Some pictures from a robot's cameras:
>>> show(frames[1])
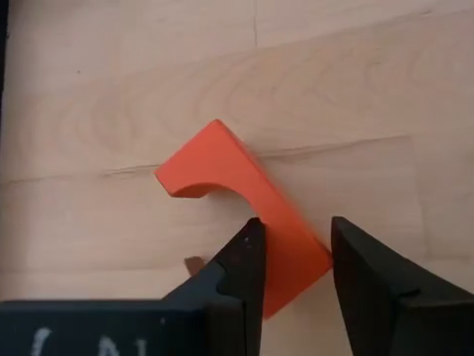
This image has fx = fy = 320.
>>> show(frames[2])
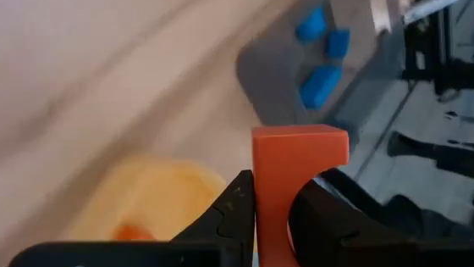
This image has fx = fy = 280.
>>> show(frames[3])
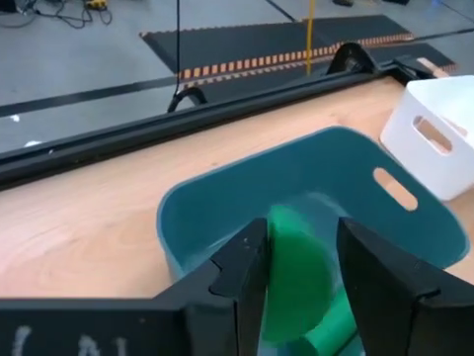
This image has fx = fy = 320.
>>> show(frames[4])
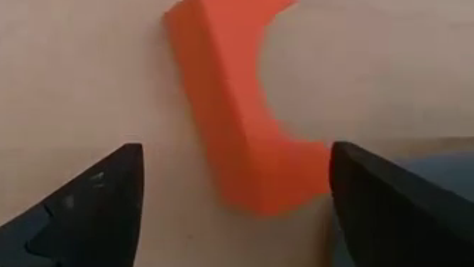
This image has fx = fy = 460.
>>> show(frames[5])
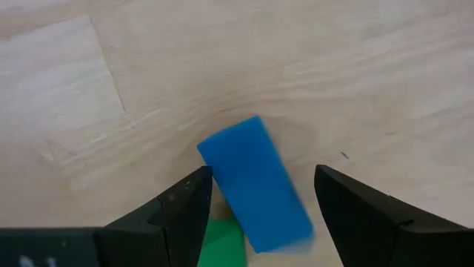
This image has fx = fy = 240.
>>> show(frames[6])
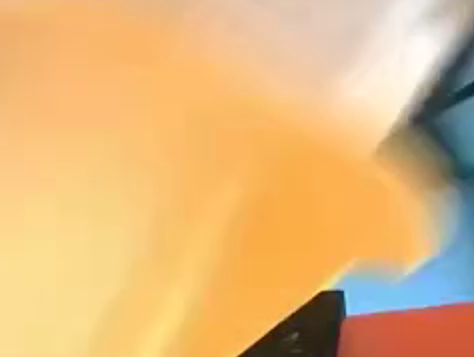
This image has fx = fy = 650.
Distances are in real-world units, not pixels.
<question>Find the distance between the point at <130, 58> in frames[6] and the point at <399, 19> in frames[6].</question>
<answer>10.8 cm</answer>
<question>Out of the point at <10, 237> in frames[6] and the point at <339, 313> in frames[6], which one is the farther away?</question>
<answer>the point at <10, 237> in frames[6]</answer>
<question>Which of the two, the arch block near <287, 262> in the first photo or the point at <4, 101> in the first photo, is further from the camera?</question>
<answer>the point at <4, 101> in the first photo</answer>
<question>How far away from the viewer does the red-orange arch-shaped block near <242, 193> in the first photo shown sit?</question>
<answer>10.2 cm</answer>
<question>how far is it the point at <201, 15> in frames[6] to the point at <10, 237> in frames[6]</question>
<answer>8.4 cm</answer>
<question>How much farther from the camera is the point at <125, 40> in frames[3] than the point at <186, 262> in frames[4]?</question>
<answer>181.9 cm</answer>
